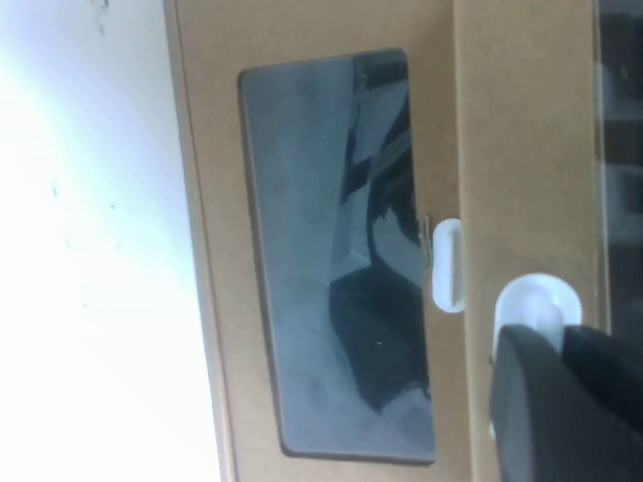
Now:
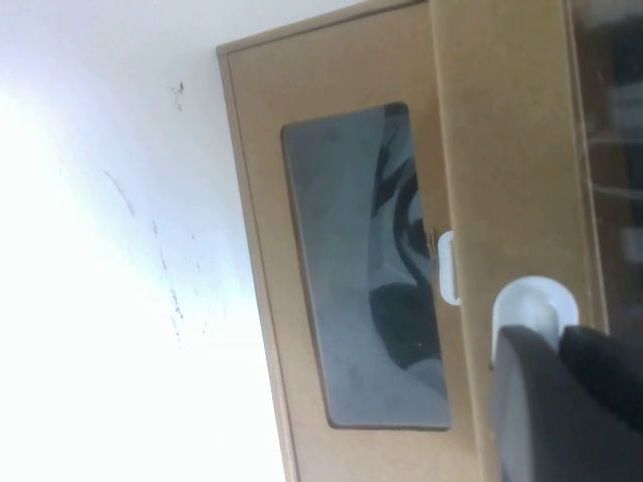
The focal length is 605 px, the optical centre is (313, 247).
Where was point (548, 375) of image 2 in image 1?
on the gripper
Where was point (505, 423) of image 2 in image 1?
on the gripper
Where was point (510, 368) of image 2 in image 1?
on the gripper
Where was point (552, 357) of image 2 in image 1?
on the gripper
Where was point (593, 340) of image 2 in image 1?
on the gripper
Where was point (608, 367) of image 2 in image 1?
on the gripper
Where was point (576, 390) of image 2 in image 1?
on the gripper
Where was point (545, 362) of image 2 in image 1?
on the gripper
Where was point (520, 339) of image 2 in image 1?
on the gripper
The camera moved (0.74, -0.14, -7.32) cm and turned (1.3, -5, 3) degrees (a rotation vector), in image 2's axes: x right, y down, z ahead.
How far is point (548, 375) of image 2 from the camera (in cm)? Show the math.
In image 1: it moves with the camera, so can't triangulate
Depth ≈ 8.1 cm
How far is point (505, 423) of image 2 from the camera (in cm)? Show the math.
In image 1: it moves with the camera, so can't triangulate
Depth ≈ 10.8 cm
